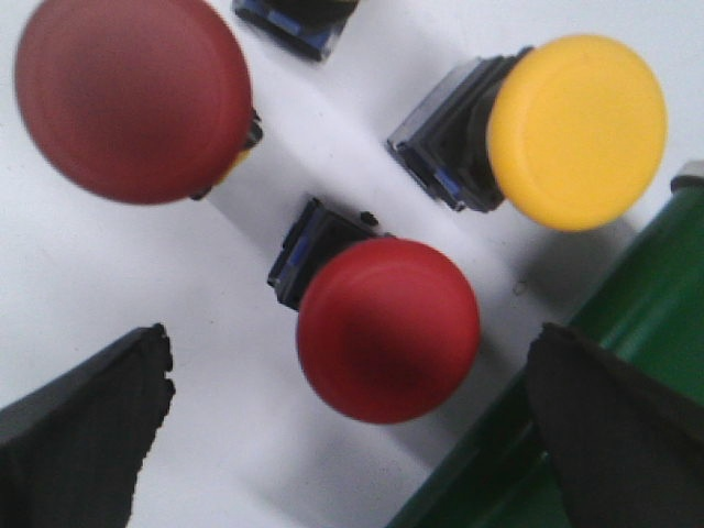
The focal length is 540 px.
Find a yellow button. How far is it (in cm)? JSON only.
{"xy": [575, 134], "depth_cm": 10.8}
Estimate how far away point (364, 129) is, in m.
0.176
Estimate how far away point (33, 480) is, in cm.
6.4
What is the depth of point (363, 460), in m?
0.196
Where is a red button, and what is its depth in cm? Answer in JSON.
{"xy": [389, 314], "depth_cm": 10.6}
